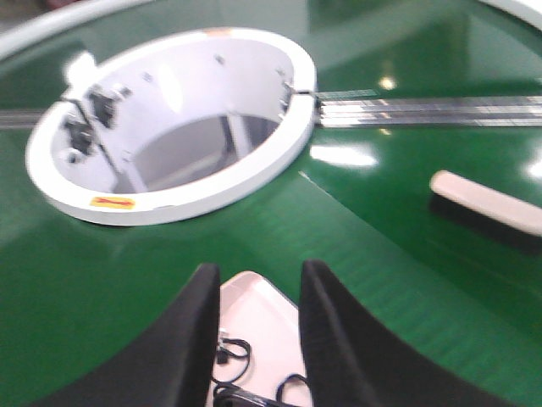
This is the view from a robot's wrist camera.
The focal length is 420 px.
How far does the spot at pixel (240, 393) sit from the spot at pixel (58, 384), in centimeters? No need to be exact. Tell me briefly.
Somewhere around 23 cm.
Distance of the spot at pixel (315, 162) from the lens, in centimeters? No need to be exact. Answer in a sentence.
It's roughly 71 cm from the lens.
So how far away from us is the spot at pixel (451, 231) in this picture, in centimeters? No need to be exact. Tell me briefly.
Looks like 56 cm.
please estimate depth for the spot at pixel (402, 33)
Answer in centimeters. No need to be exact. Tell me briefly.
Maybe 99 cm.
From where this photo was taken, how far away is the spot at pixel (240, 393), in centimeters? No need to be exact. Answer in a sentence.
The spot at pixel (240, 393) sits about 42 cm away.
